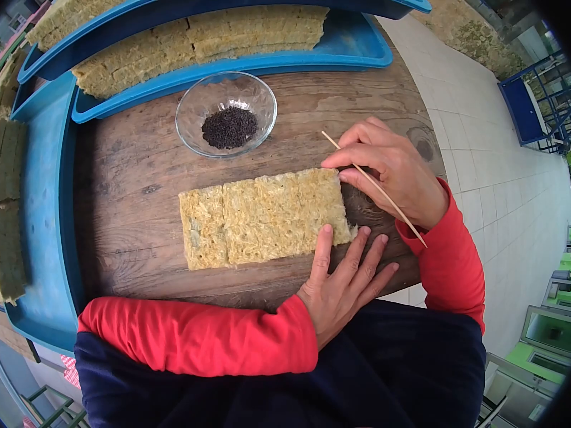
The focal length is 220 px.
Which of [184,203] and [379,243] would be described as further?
[379,243]

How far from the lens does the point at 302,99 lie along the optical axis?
0.229 m

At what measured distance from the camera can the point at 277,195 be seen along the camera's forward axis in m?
0.197

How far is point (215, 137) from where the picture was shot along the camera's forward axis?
204 mm

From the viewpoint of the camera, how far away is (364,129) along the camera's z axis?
177 millimetres

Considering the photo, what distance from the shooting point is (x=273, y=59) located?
176mm

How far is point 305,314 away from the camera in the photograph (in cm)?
17.0

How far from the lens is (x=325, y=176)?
0.204 m

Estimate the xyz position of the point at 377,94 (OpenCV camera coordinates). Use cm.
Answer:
(12.6, -16.0, 24.3)

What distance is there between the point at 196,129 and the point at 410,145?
0.660 ft

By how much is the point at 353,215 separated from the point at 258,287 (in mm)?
124

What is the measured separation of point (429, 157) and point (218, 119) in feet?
0.888

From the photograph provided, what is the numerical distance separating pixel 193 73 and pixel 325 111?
150 mm

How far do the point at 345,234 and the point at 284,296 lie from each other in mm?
87

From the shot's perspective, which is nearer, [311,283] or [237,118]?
[311,283]

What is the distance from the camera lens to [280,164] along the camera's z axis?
0.222 meters

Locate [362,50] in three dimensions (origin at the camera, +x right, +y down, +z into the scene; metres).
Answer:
(0.116, -0.235, 0.235)

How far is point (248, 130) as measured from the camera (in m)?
0.207

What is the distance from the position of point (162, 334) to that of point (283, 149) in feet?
0.697

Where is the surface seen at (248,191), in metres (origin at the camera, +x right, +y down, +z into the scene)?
(-0.033, -0.020, 0.194)
